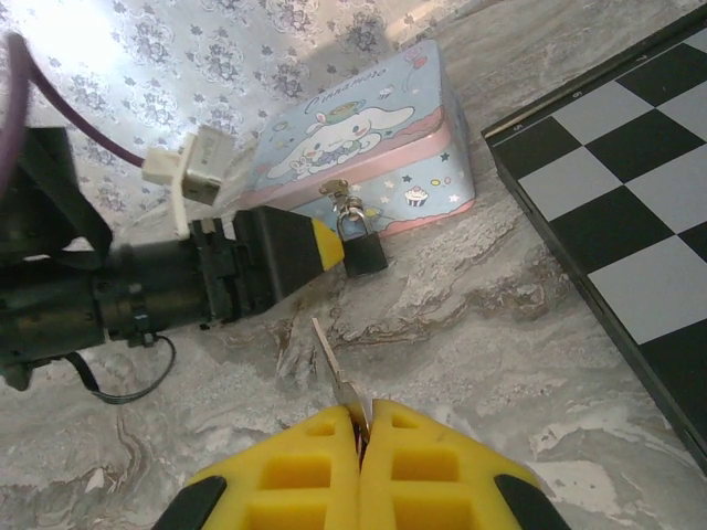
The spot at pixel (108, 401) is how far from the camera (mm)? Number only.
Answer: 396
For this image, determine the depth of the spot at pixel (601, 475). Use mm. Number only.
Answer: 185
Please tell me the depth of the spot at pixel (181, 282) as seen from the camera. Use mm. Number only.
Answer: 252
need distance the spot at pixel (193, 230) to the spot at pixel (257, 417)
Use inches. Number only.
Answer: 5.6
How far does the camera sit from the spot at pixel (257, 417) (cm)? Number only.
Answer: 30.5
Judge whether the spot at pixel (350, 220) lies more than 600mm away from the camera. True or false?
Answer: false
